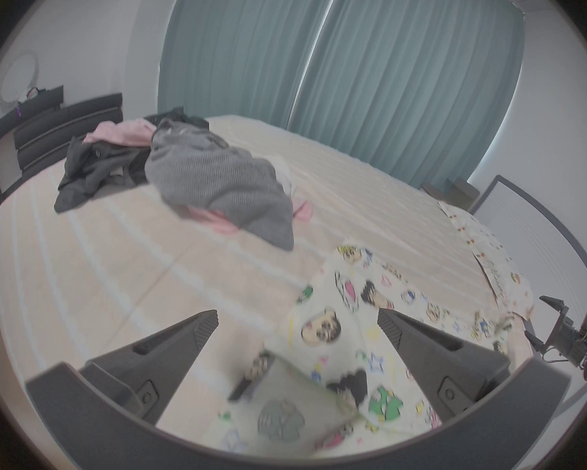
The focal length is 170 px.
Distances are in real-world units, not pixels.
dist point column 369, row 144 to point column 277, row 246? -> Just about 1.303 metres.
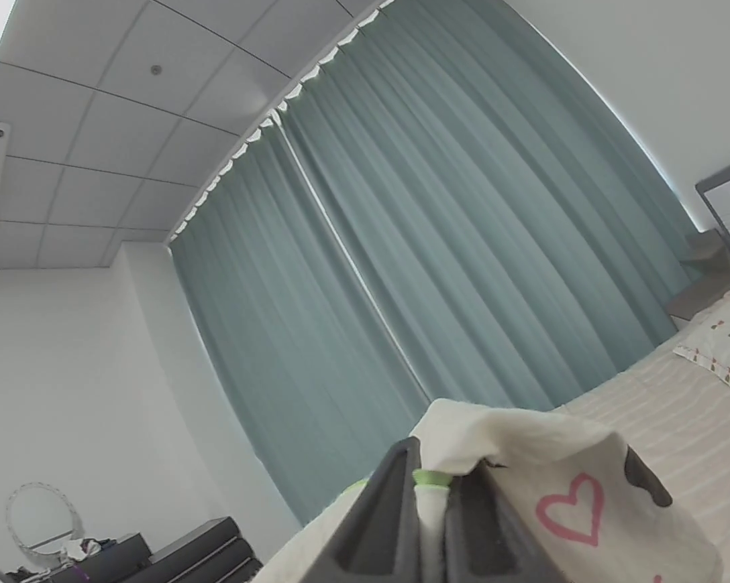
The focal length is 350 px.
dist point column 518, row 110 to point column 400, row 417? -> Just about 1.842 metres.
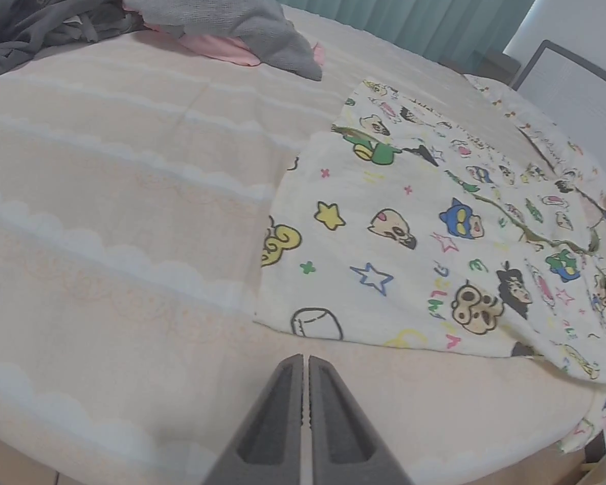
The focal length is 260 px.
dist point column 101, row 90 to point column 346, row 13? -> Just about 1.501 metres.
